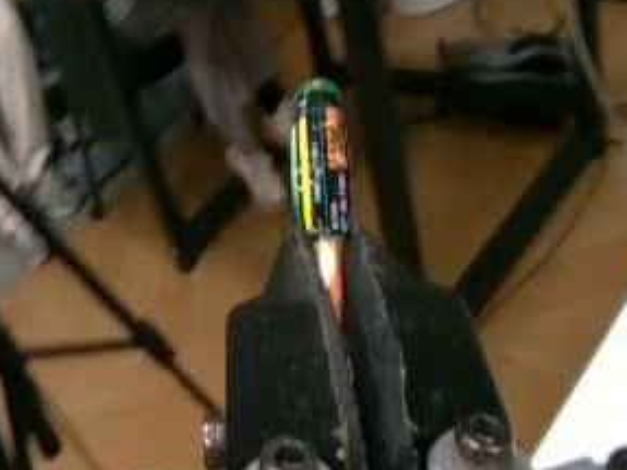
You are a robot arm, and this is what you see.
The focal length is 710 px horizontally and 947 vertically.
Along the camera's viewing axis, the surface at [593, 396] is 36cm out.
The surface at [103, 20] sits 183cm from the camera.
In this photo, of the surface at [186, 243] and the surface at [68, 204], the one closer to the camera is the surface at [186, 243].
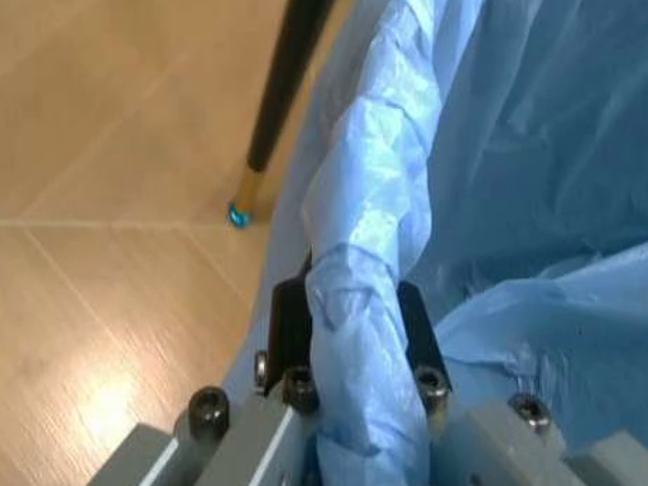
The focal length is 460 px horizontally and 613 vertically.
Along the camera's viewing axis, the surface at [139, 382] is 53cm out.
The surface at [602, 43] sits 19cm from the camera.
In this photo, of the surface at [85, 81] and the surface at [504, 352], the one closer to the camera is the surface at [504, 352].
